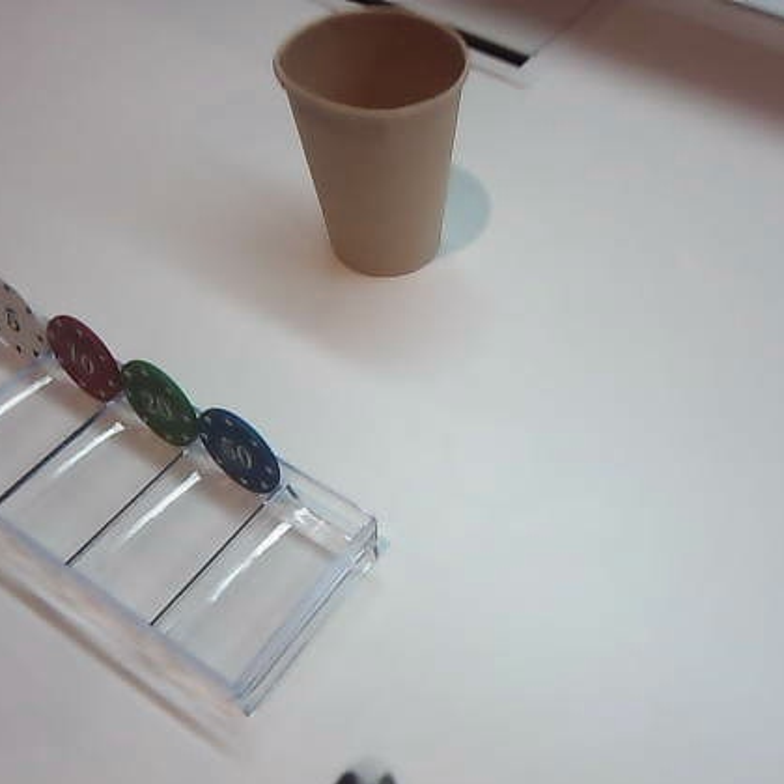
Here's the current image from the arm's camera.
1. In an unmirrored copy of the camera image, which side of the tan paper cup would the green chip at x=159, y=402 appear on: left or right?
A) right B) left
B
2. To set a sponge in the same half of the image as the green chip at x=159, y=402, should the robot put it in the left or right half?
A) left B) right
A
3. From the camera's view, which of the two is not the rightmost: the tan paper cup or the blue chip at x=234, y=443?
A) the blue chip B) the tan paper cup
A
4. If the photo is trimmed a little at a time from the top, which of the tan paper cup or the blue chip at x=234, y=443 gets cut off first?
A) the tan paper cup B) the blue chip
A
